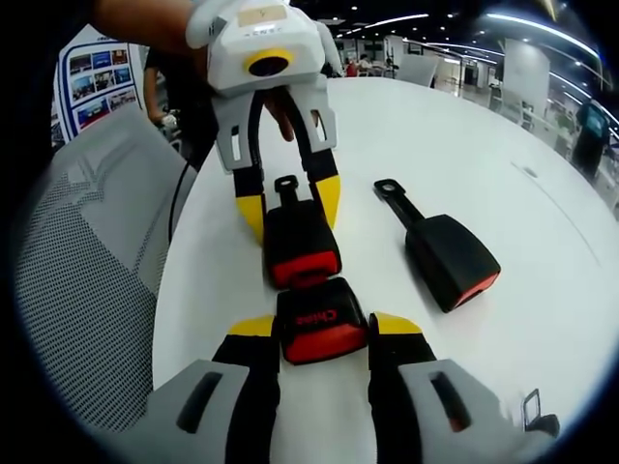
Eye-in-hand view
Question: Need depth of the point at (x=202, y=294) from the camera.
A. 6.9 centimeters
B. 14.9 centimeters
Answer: B. 14.9 centimeters

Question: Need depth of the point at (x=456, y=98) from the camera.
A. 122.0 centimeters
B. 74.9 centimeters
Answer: B. 74.9 centimeters

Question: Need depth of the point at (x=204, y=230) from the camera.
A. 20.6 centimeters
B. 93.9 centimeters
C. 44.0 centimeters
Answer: A. 20.6 centimeters

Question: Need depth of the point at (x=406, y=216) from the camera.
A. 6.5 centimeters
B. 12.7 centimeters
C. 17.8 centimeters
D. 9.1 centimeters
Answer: C. 17.8 centimeters

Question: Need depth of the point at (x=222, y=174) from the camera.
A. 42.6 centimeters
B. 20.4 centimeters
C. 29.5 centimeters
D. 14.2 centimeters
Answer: C. 29.5 centimeters

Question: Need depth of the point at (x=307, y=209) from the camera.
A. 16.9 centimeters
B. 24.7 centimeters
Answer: A. 16.9 centimeters

